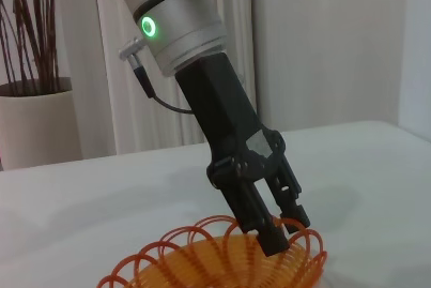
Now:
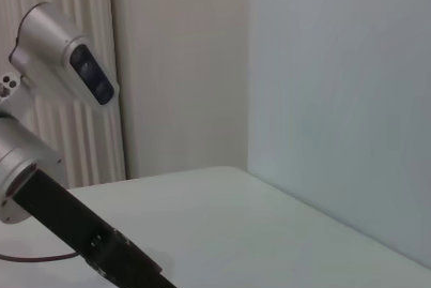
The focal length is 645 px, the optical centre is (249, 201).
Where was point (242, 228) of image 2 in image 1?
[394, 180]
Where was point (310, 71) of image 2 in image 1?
out of view
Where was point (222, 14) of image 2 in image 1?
out of view
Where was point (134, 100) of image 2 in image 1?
[268, 57]
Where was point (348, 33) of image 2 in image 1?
out of view
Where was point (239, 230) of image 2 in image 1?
[391, 182]
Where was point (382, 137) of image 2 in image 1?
out of view
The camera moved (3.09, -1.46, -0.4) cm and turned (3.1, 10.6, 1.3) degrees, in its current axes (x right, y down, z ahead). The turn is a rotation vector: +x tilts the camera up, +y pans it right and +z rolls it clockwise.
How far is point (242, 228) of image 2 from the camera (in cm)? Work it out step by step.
Match in image 1: (394, 180)
Lens distortion: small
Corrected for the turn = (394, 180) rotated by (-3.1, -10.6, -1.3) degrees = (272, 213)
Parallax in x = 272 - 242 = 30 px
Pixels from centre = 272 - 249 = 23 px
Depth = (focal length * move right - pixels from centre * move ahead) / parallax = (645 * 3.09 - 23 * (-0.4)) / 30 = (1993.05 - (-9.2)) / 30 = 2002.25 / 30 = 66.7 cm
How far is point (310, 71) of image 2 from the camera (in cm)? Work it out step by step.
Match in image 1: out of view, so can't triangulate
Depth by eye ~ 70.4 cm
